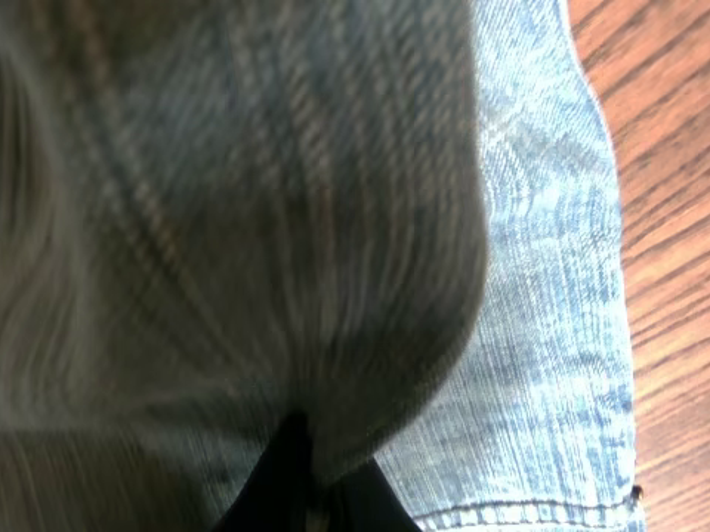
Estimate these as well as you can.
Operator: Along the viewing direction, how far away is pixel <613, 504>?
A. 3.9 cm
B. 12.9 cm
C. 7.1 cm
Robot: B.
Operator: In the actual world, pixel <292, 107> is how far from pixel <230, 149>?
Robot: 1.4 cm
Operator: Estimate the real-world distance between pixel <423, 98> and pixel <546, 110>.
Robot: 2.4 cm
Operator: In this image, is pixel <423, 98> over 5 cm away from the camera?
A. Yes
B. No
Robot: A.
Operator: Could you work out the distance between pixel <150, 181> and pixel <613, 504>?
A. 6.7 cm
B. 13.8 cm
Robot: B.
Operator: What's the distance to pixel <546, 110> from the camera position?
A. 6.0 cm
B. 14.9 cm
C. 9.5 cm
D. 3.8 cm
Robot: C.
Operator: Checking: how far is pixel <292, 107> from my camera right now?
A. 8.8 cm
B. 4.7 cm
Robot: A.
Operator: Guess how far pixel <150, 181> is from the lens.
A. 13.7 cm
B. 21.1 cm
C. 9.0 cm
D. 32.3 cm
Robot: C.
